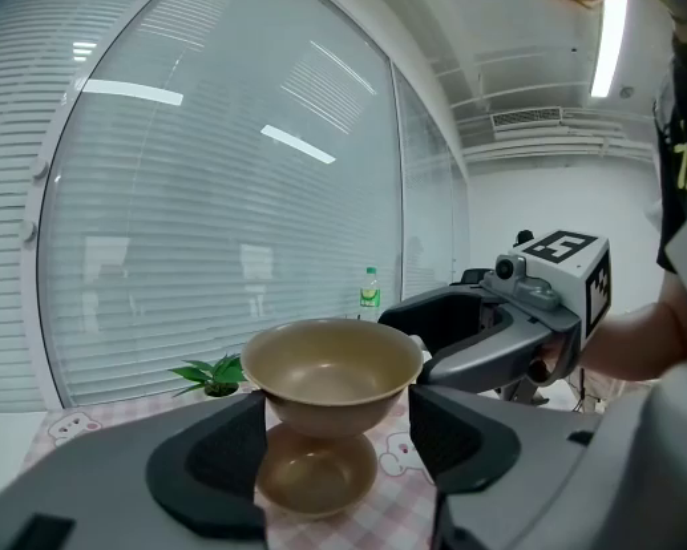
<question>Can you see whether the point at (241,324) or the point at (448,292) is farther from the camera?</question>
<answer>point at (241,324)</answer>
<question>How far away does the smaller tan bowl at (315,473) sit from the point where this was shot, in millimeters?</question>
<answer>152</answer>
<question>What distance separates the point at (457,364) from the camera, in millimeters?</question>
<answer>94</answer>
<question>Depth reading at the point at (207,185), in millimeters?</question>
<answer>337</answer>
<question>How far away from the viewer does the point at (206,275) sit, in millimeters?</question>
<answer>346</answer>
